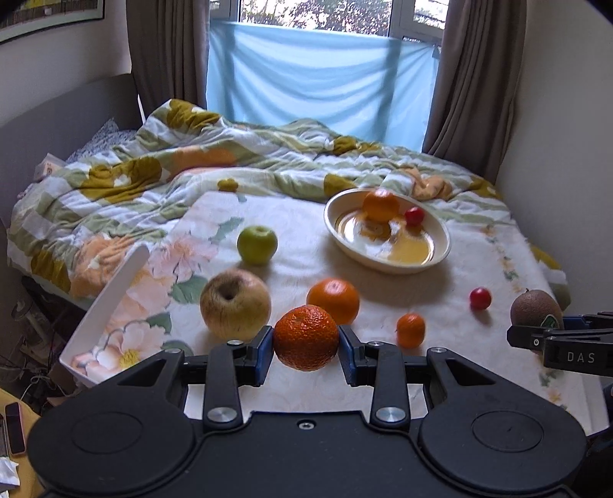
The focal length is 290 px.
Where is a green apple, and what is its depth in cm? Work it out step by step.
Pixel: (256, 244)
Endpoints: (237, 245), (277, 245)
Span in pixels = 277 - 237 = 40 px
Actual span ≈ 5.1 cm
Depth = focal length × actual span / span in pixels = 290 × 5.1 / 40 = 37.0 cm
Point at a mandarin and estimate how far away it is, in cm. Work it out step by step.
Pixel: (305, 336)
Endpoints: (277, 355), (334, 322)
Span in pixels = √((334 - 277)² + (355 - 322)²) = 66 px
Actual span ≈ 3.2 cm
Depth = focal length × actual span / span in pixels = 290 × 3.2 / 66 = 14.1 cm
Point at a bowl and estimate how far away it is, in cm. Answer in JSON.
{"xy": [348, 201], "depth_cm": 46.9}
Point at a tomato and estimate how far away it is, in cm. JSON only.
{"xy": [479, 296], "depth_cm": 33.3}
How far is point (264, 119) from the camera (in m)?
1.529
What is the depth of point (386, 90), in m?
1.327
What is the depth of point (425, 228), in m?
0.453
